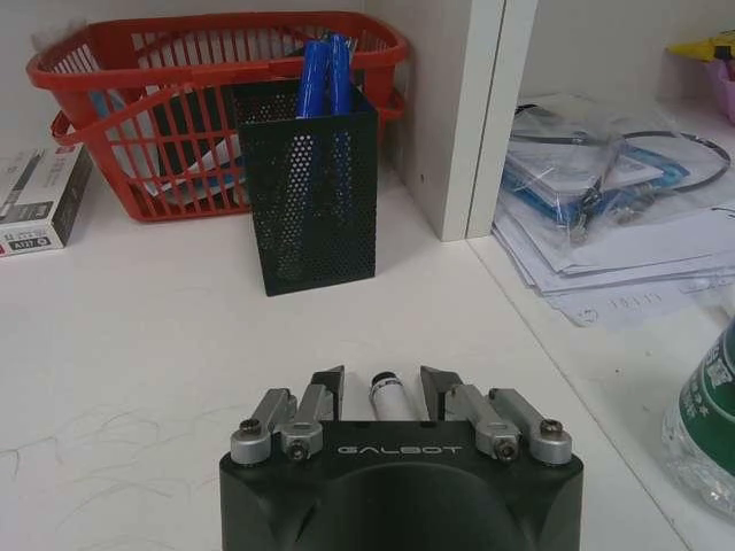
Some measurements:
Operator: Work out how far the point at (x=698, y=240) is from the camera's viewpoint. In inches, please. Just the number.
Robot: 12.3
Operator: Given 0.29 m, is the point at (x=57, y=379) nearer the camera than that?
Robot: Yes
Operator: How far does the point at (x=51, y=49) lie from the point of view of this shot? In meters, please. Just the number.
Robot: 0.309
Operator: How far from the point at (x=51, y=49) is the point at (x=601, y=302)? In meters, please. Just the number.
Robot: 0.403
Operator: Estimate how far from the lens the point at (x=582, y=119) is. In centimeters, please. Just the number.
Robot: 44.5
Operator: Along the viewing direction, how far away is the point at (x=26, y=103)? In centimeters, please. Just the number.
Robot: 41.6
